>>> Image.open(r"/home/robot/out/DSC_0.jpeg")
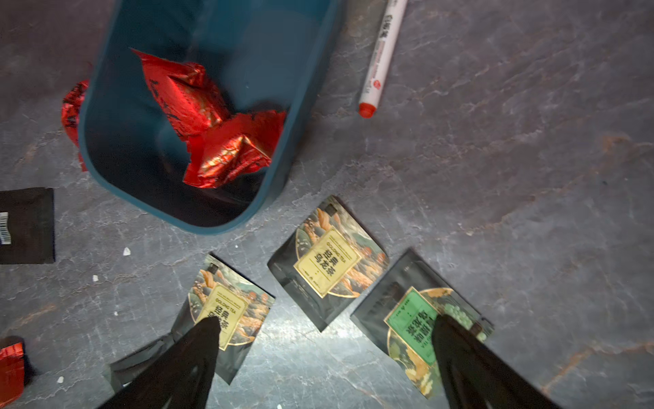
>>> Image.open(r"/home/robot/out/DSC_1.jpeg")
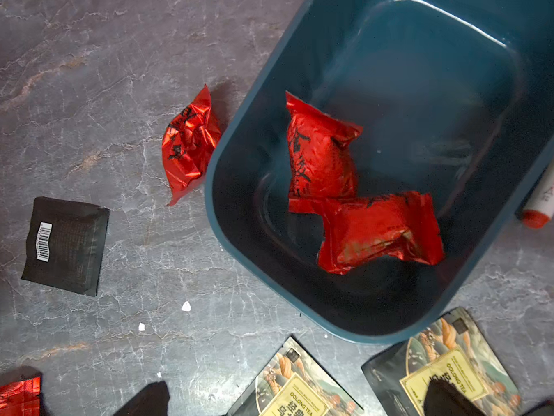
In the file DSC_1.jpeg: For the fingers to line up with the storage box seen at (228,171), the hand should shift 4.6 cm left.
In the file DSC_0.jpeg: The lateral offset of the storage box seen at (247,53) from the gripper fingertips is 7.6 cm left.
